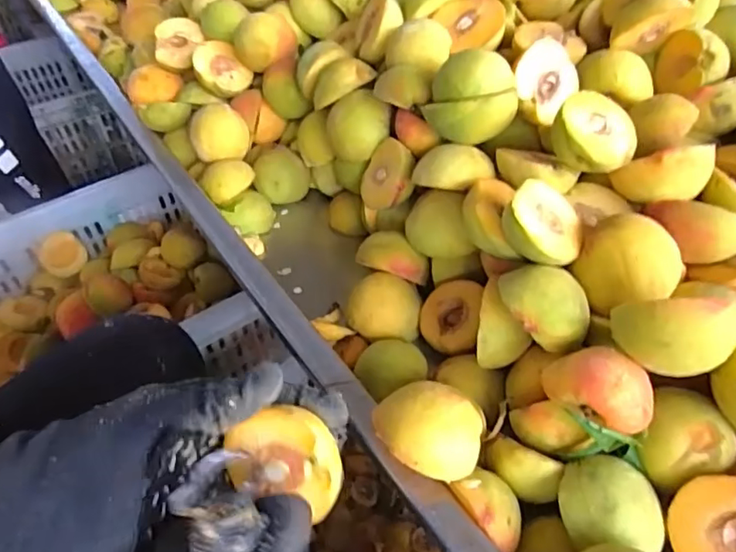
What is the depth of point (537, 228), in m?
0.36
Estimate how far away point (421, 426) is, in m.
0.30
